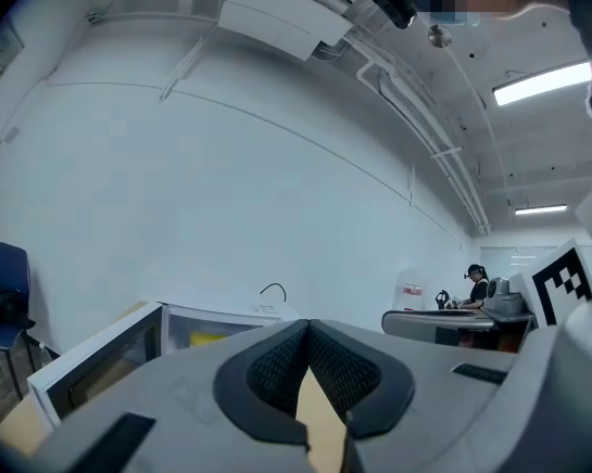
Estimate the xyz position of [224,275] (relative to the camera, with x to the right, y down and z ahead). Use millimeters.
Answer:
(-403, 215, 869)

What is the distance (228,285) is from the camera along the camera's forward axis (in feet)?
2.873

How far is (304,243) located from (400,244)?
1150mm

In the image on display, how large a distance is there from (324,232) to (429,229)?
1.846 metres

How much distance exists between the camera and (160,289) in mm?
719

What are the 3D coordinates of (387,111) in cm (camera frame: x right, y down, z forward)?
(116.9, -165.0, 165.4)

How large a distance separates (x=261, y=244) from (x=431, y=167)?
2930 mm

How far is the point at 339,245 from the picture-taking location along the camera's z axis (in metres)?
1.207

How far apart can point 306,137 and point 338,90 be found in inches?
33.23

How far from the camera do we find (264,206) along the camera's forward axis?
984mm

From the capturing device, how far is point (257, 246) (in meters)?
0.956

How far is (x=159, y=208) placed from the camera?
0.735 meters

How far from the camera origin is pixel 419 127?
122.1cm

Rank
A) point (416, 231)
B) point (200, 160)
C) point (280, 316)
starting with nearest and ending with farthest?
point (280, 316), point (200, 160), point (416, 231)

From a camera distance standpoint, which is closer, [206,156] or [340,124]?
[206,156]

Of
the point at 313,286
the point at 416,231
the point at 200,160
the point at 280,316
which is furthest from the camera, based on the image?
the point at 416,231

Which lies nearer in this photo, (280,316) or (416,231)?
(280,316)

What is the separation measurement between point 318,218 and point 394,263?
3.293 feet

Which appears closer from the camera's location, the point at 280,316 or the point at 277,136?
the point at 280,316

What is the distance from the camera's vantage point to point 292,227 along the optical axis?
3.464ft

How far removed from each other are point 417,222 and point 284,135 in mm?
1838

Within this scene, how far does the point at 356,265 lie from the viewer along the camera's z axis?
1273 millimetres

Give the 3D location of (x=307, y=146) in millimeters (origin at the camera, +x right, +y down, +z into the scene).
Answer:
(85, -675, 1141)
